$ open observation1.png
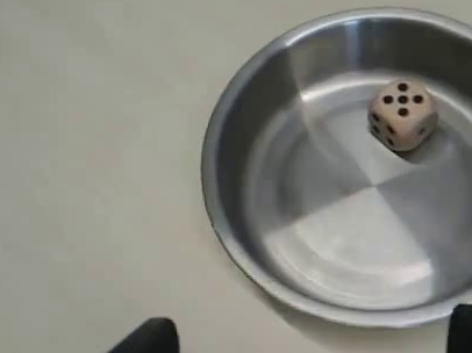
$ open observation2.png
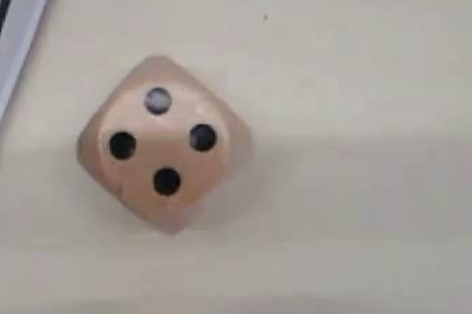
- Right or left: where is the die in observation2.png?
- left
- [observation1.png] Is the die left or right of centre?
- right
